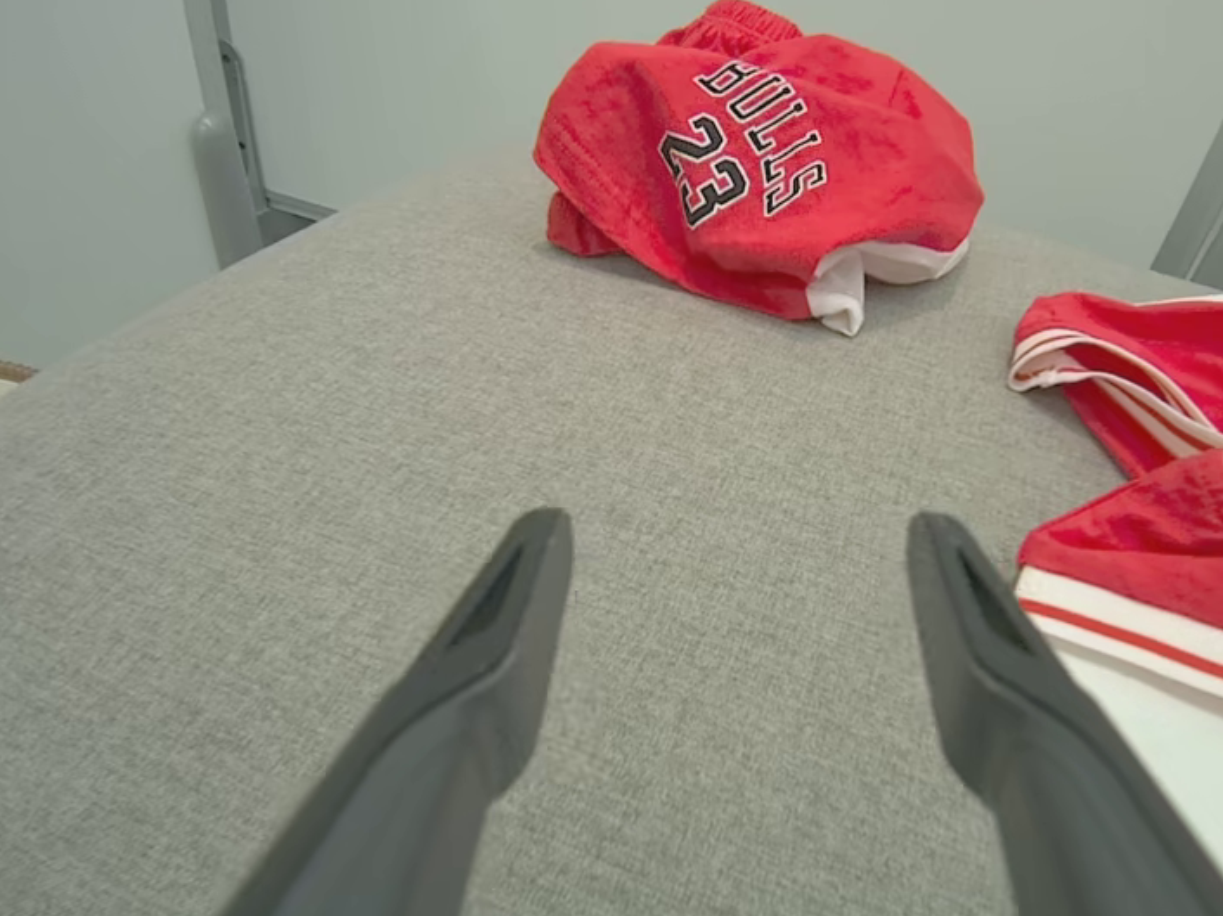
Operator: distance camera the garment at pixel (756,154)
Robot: Approximately 12.3 inches.
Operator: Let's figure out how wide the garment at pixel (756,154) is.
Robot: Approximately 4.6 inches.
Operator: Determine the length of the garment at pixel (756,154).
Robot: Approximately 6.6 inches.
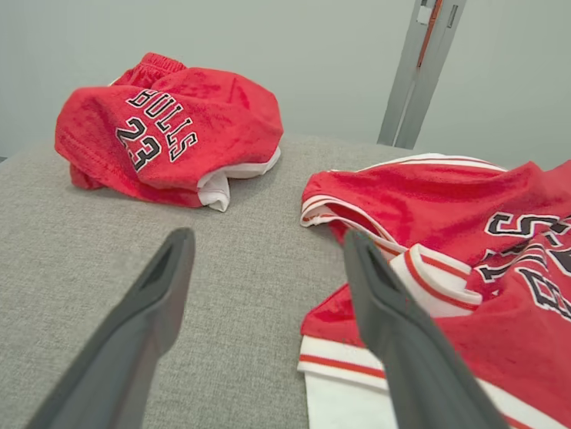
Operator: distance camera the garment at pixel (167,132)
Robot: Approximately 11.2 inches.
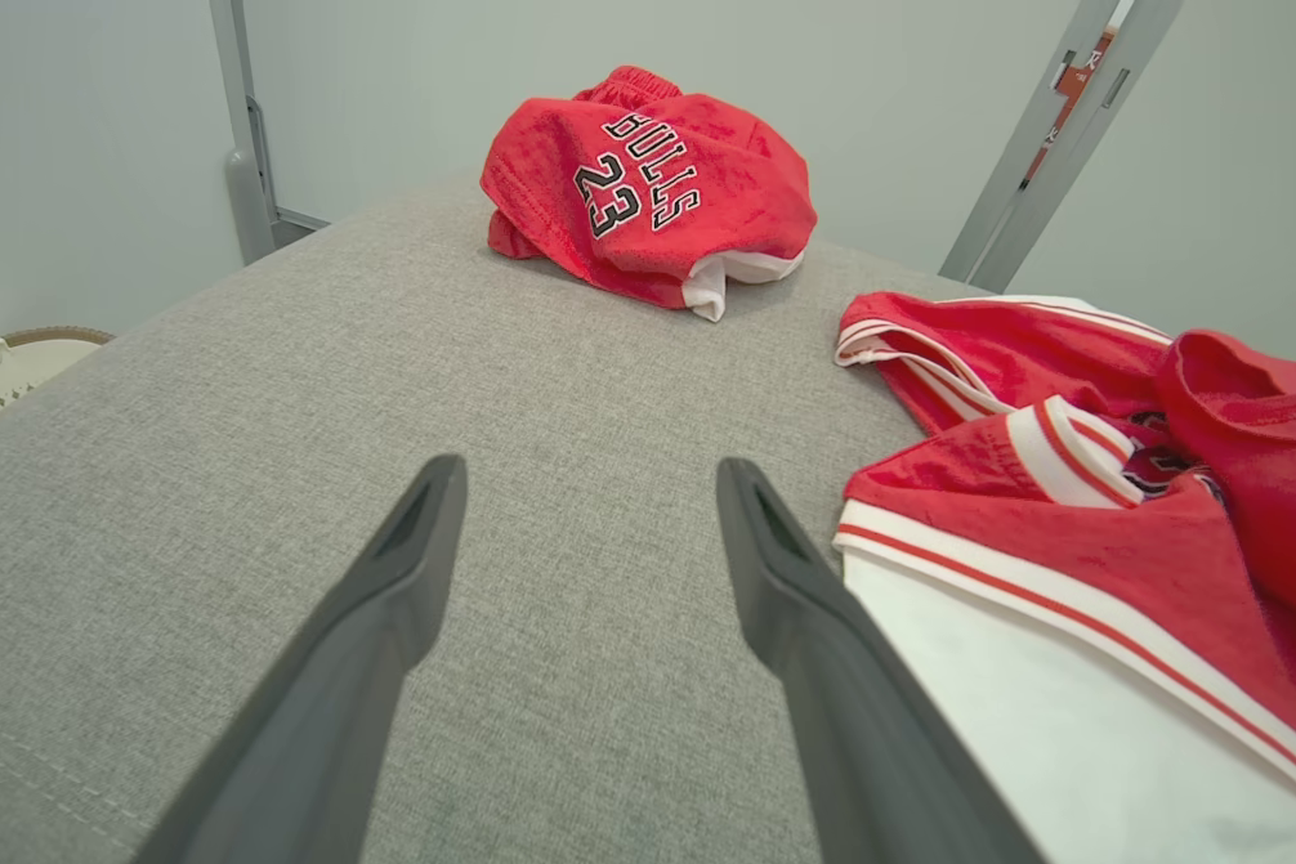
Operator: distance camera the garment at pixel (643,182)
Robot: Approximately 12.2 inches.
